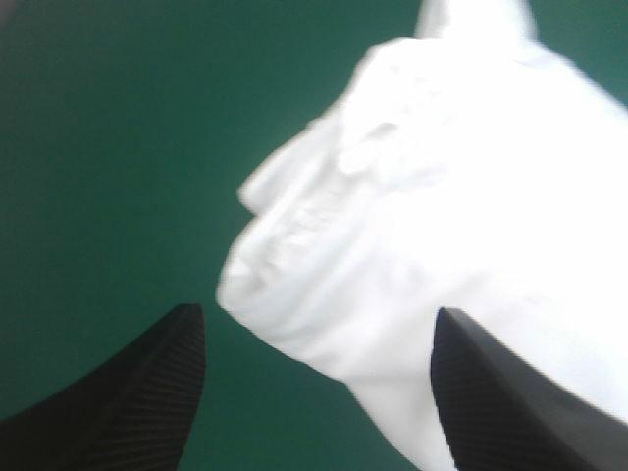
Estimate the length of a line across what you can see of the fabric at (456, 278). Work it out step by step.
Actual span ≈ 19.0 cm
Edges: (351, 390), (620, 106)
Span in pixels = √((620 − 351)² + (390 − 106)²) = 391 px
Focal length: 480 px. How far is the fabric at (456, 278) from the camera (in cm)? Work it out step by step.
Depth = focal length × actual span ÷ span in pixels = 480 × 19.0 ÷ 391 = 23.3 cm
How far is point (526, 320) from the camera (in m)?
0.22
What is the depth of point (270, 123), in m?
0.32
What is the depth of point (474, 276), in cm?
23.5
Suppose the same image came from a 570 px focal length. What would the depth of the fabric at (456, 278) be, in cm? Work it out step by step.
Depth = focal length × actual span ÷ span in pixels = 570 × 19.0 ÷ 391 = 27.7 cm
